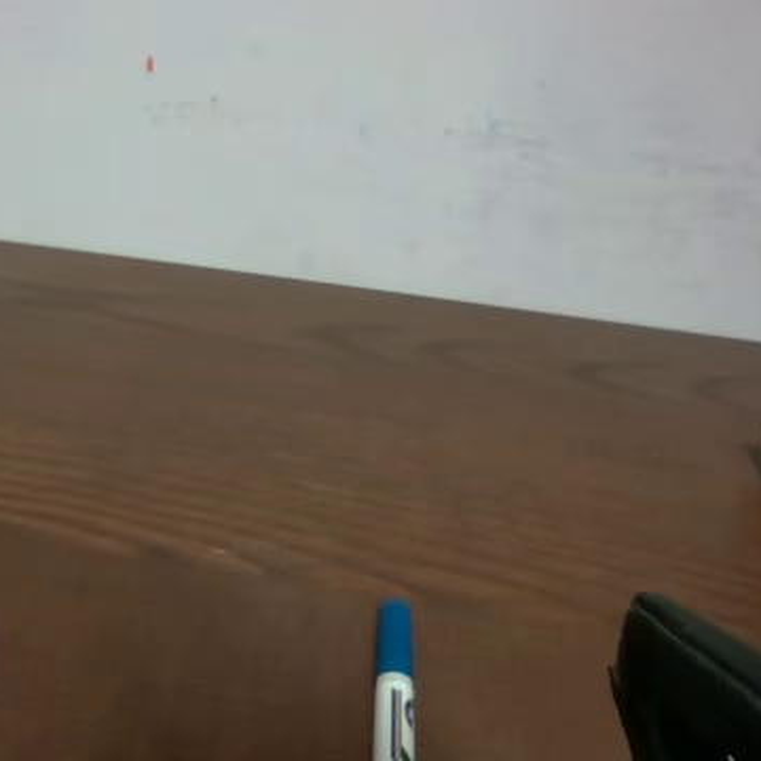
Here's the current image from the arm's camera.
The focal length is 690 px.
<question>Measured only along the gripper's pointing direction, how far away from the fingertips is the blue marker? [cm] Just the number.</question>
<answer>9.7</answer>
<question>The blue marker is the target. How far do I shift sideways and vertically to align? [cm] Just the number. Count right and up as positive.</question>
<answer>[3.8, -14.6]</answer>
